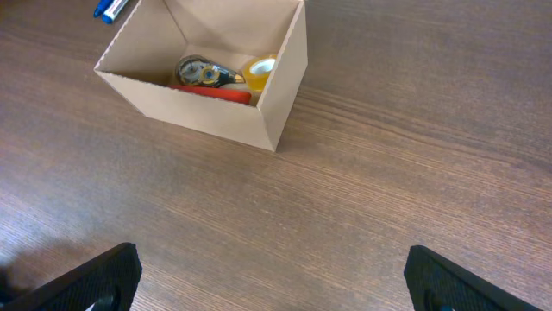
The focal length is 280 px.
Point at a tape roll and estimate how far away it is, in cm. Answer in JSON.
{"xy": [257, 68], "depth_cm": 36.3}
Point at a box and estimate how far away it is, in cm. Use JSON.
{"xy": [230, 30], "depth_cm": 36.3}
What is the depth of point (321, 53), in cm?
38.3
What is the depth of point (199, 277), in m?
0.298
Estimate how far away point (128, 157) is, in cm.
36.6
